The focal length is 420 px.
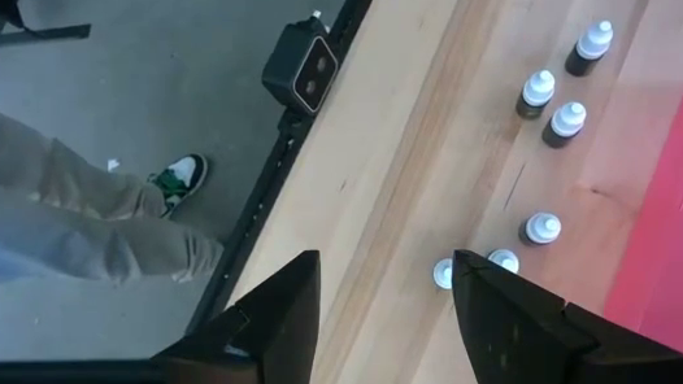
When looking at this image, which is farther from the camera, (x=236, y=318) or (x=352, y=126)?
(x=352, y=126)

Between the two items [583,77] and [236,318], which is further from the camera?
[583,77]

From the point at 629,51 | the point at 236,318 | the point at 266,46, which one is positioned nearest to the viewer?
the point at 236,318

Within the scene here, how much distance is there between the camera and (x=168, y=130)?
4.486 feet

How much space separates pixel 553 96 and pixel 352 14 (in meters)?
0.163

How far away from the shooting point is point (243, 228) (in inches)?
12.53

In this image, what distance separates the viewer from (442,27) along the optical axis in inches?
12.48

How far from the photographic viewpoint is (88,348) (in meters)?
1.282

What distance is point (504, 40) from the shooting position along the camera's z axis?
303 mm

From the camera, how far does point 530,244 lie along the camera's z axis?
0.885 feet

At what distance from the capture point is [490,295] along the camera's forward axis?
8.2 centimetres

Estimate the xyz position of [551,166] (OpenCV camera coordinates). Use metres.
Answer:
(0.140, -0.017, 0.277)

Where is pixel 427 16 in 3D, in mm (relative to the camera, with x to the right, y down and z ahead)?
(66, -133, 322)

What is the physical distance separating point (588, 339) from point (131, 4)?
1779 mm

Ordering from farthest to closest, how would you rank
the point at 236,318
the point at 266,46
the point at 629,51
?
the point at 266,46, the point at 629,51, the point at 236,318

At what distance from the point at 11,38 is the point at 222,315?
6.803 feet

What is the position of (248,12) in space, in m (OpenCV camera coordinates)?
(-0.297, -0.578, 1.383)

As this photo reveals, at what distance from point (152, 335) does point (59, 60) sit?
1051 mm

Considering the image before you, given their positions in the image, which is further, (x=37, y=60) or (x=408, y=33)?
(x=37, y=60)

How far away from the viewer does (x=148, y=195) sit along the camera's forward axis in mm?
1130

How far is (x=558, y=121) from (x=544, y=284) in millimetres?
102

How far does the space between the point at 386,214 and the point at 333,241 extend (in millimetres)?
42

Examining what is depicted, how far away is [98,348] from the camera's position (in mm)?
1275
